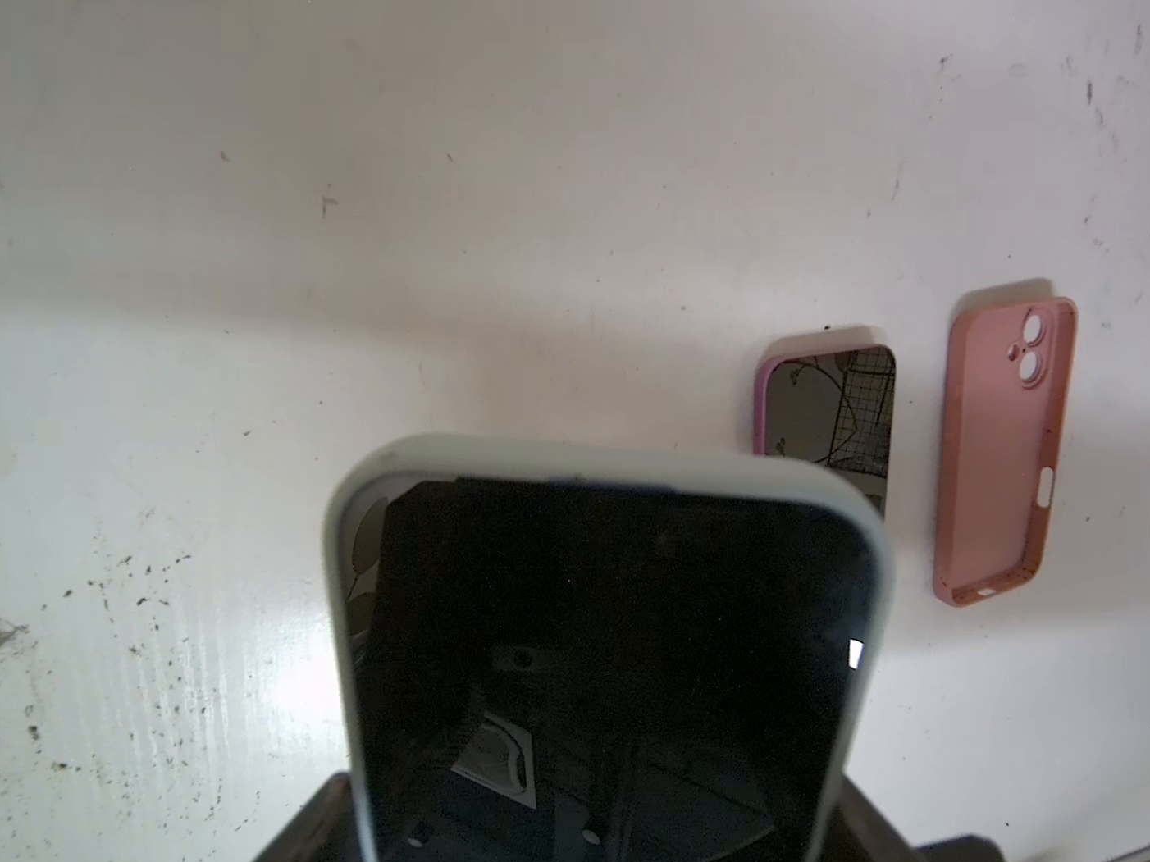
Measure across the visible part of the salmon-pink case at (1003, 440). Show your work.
True size ≈ 15.3 cm
Edge pixels: (990, 595), (1015, 304)
Size in pixels = √((1015 - 990)² + (595 - 304)²) = 292 px
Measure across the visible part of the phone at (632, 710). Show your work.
True size ≈ 7.8 cm
Edge pixels: (344, 710), (855, 710)
Size in pixels = 855 - 344 = 511 px
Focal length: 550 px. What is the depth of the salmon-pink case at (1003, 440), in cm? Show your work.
Depth = focal length × true size / size in pixels = 550 × 15.3 / 292 = 28.8 cm
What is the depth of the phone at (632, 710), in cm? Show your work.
Depth = focal length × true size / size in pixels = 550 × 7.8 / 511 = 8.4 cm
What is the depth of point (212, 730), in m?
0.197
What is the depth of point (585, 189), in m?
0.199
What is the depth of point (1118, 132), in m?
0.280
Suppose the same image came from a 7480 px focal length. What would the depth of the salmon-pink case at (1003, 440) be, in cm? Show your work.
Depth = focal length × true size / size in pixels = 7480 × 15.3 / 292 = 391.9 cm
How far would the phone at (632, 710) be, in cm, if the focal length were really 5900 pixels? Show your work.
Depth = focal length × true size / size in pixels = 5900 × 7.8 / 511 = 90.1 cm
